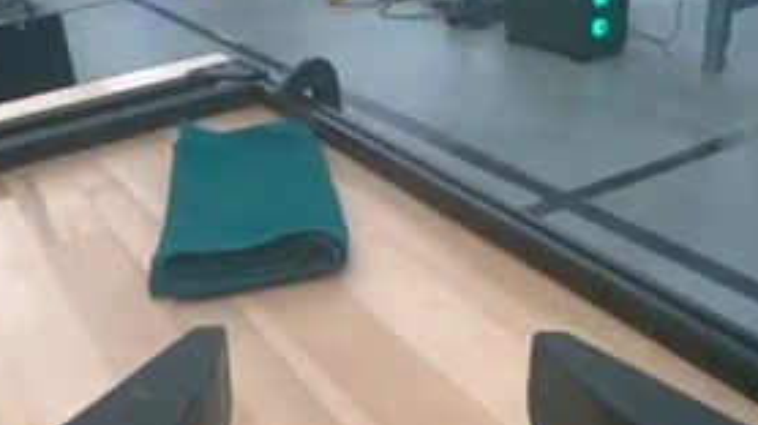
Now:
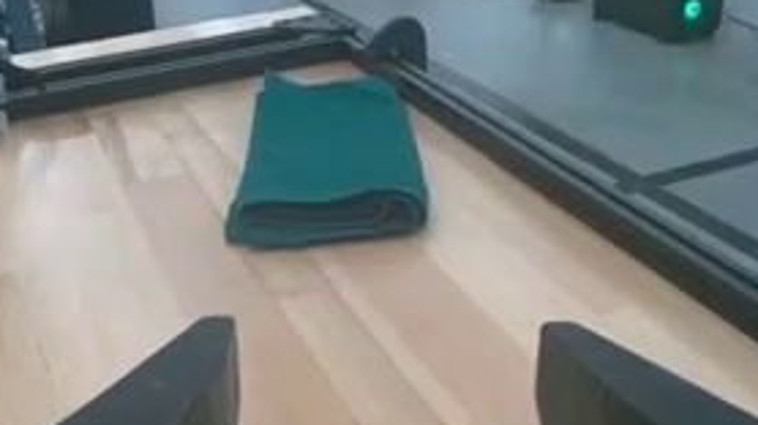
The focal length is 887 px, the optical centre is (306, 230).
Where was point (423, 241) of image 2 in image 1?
[345, 280]
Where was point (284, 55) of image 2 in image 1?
[198, 104]
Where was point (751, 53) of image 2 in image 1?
[657, 65]
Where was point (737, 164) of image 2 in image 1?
[654, 174]
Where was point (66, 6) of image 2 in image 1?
out of view
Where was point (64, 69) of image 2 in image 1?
out of view
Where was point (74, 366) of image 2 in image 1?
out of view
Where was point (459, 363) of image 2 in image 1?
[387, 399]
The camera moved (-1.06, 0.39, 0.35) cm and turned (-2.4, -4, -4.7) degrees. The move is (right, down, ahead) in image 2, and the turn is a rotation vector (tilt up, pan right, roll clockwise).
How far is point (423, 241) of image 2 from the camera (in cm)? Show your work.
Match in image 1: (345, 280)
Lens distortion: small
Corrected for the turn = (345, 280) rotated by (2.4, 4, 4.7) degrees = (404, 249)
Shift in x = 404 - 423 = -19 px
Pixels from centre = 404 - 306 = 98 px
Depth = (focal length * move right - pixels from centre * move ahead) / shift = (887 * (-1.06) - 98 * 0.35) / (-19) = (-940.22 - 34.3) / (-19) = -974.52 / (-19) = 51.3 cm
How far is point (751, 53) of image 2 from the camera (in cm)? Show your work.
Match in image 1: (657, 65)
Lens distortion: small
Corrected for the turn = (657, 65) rotated by (2.4, 4, 4.7) degrees = (749, 54)
Shift in x = 749 - 751 = -2 px, too small to triangulate
Depth ~ 303.0 cm
